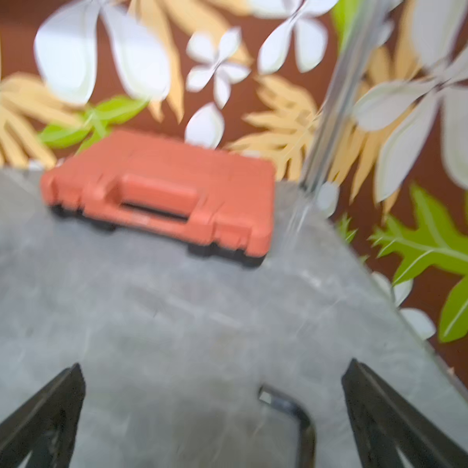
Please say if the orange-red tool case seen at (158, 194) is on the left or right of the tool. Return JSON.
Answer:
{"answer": "left"}
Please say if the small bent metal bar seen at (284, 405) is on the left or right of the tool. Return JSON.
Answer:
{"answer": "right"}
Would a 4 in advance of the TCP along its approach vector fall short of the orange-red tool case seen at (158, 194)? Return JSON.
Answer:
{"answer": true}
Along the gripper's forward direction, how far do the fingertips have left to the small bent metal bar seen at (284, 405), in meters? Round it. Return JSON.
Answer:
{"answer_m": 0.06}
